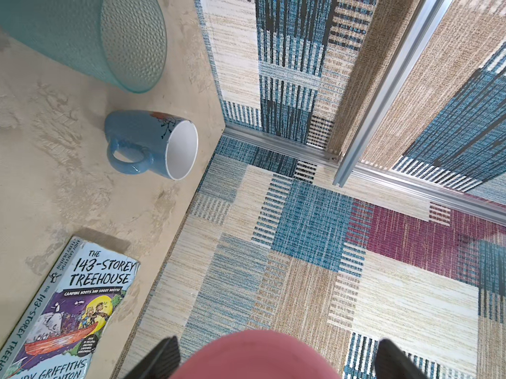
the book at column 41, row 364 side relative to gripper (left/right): left
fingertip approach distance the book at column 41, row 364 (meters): 0.14
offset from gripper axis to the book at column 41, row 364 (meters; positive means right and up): [-0.31, -0.22]
